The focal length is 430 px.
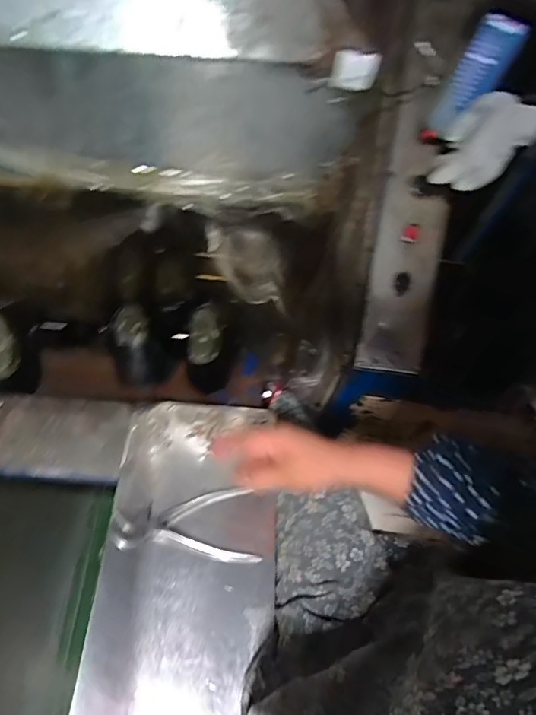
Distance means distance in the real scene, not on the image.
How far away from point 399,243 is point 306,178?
1.517 feet

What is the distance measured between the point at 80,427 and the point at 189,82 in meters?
0.45

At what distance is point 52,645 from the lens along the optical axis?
23.50 inches

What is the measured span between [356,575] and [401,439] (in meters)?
0.66

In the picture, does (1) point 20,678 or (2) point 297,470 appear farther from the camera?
(1) point 20,678

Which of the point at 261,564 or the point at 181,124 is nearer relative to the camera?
the point at 181,124

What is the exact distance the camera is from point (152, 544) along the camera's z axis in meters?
0.53

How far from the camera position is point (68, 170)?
489 mm

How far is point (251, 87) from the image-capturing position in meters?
0.42

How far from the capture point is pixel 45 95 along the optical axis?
0.43 m

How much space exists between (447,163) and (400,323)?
12.03 inches

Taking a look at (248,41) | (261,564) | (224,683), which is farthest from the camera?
(261,564)

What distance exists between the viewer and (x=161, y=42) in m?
0.40

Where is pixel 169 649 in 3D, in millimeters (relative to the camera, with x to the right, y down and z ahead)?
(-115, 345, 463)

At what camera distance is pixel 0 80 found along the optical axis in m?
0.42

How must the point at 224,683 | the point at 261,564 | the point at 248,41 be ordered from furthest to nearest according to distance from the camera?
1. the point at 261,564
2. the point at 224,683
3. the point at 248,41

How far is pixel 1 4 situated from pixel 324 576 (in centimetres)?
63.8

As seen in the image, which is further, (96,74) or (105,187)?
(105,187)

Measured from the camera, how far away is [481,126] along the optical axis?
76.4 cm

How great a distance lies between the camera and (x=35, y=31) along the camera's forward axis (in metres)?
0.39

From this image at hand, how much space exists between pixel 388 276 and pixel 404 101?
311mm

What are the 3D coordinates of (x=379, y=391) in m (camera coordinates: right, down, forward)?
(0.243, 0.086, 1.010)

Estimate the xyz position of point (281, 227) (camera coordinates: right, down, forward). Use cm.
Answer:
(1.3, -16.1, 59.2)
